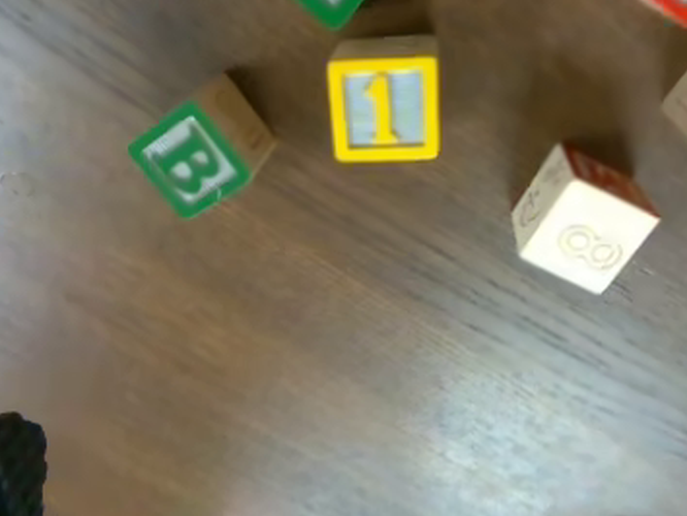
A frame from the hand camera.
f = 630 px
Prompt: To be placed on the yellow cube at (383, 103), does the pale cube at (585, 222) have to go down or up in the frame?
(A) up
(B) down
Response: (A)

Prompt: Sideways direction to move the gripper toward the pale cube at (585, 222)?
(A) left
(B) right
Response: (B)

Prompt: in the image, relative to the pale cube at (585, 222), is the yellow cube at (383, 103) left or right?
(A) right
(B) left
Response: (B)

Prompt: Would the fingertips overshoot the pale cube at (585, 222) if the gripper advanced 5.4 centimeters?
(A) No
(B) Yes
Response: (A)

